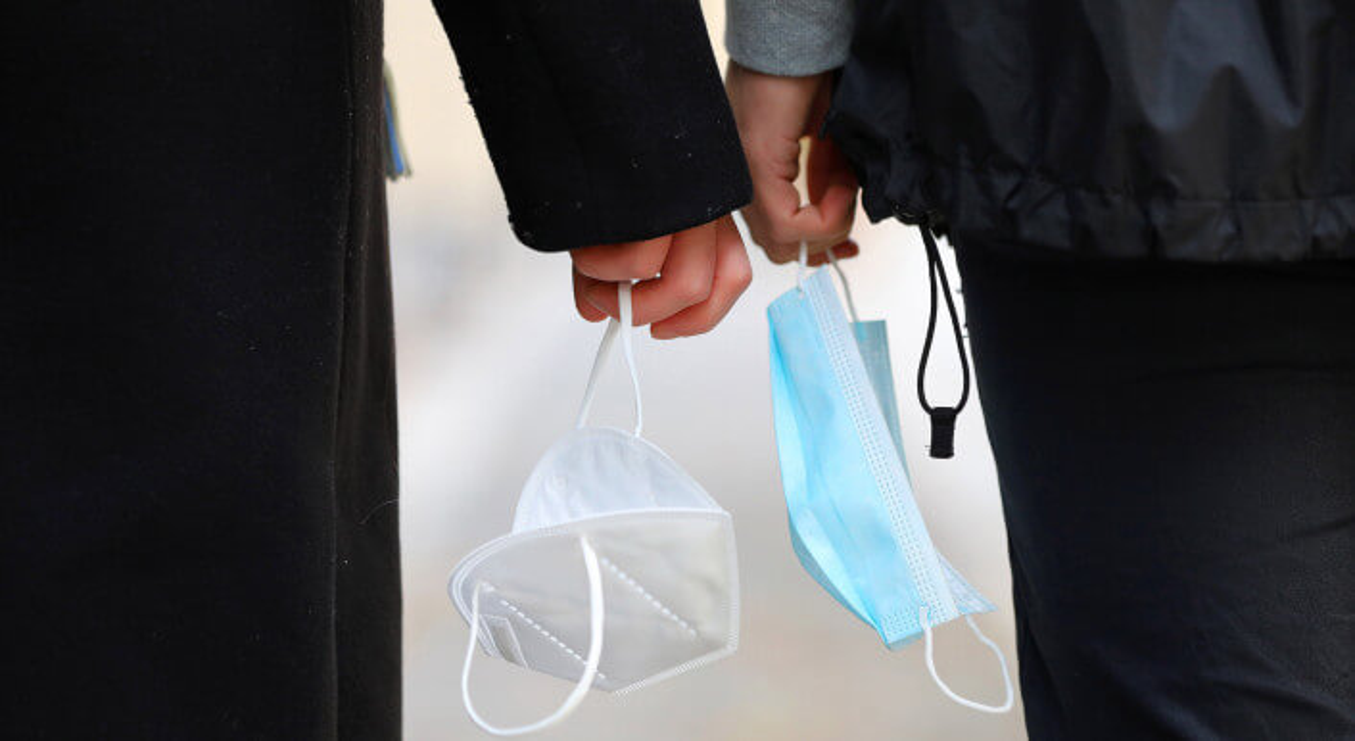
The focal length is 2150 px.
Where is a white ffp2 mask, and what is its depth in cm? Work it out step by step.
Position in the image: (603, 565)
Endpoints: (534, 730), (626, 285)
Apparent size = √((626 − 534)² + (730 − 285)²) = 454 px
Real size ≈ 20.0 cm
Distance = focal length × real size ÷ apparent size = 2150 × 20.0 ÷ 454 = 94.7 cm
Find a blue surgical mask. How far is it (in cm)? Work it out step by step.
Position in the image: (856, 477)
Endpoints: (791, 288), (972, 707)
Apparent size = √((972 − 791)² + (707 − 288)²) = 456 px
Real size ≈ 21.8 cm
Distance = focal length × real size ÷ apparent size = 2150 × 21.8 ÷ 456 = 102.8 cm
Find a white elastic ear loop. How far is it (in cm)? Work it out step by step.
Position in the image: (588, 663)
Endpoints: (480, 726), (601, 573)
Apparent size = √((601 − 480)² + (726 − 573)²) = 195 px
Real size ≈ 8.2 cm
Distance = focal length × real size ÷ apparent size = 2150 × 8.2 ÷ 195 = 90.4 cm
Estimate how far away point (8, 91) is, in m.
0.74
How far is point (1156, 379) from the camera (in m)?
0.87
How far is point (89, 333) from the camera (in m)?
0.76
